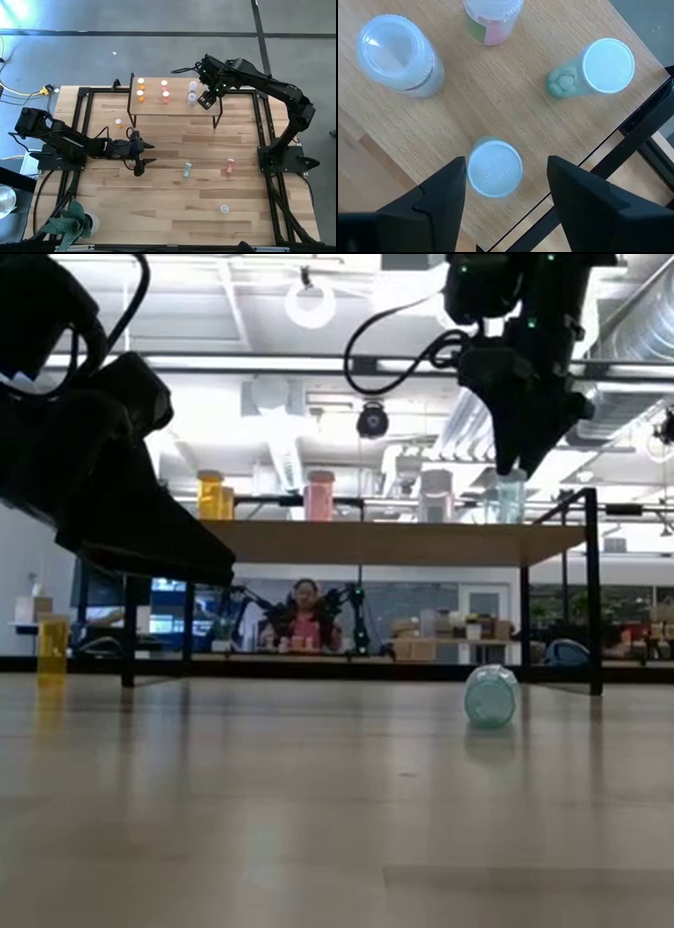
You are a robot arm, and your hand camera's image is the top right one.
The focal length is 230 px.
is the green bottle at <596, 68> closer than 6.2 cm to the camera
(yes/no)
No.
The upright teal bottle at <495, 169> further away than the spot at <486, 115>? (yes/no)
No.
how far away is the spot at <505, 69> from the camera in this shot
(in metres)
0.165 m.
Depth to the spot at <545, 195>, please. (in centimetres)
17.3 cm.
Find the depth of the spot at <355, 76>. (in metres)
0.149 m.
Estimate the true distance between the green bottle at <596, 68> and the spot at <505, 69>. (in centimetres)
7.1 cm.
